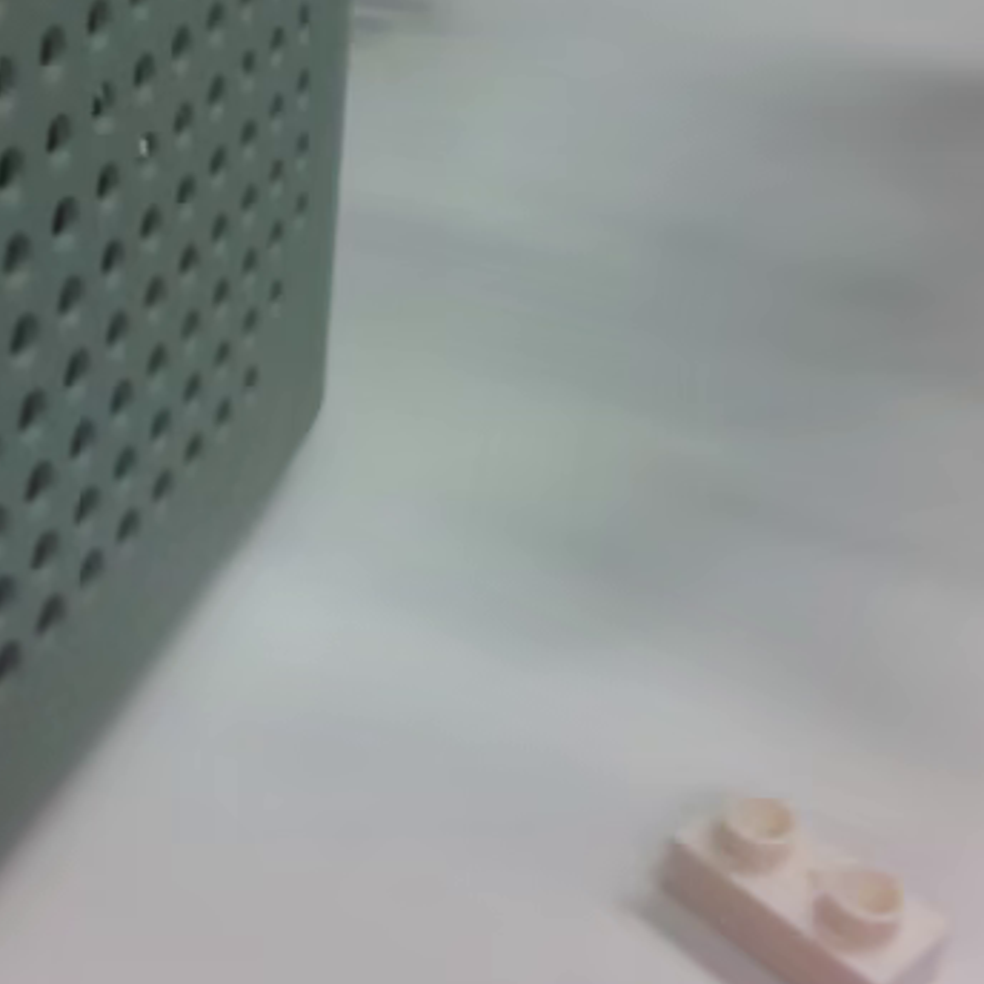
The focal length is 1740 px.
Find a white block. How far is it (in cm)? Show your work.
Location: (830, 925)
Opposite edges: (761, 963), (842, 856)
Size in pixels = sqrt((842 - 761)^2 + (963 - 856)^2) = 134 px
Real size ≈ 1.7 cm
Depth = focal length * real size / size in pixels = 1740 * 1.7 / 134 = 22.1 cm
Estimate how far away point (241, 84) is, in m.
0.237
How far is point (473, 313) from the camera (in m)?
0.357
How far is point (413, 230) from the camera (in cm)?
39.0
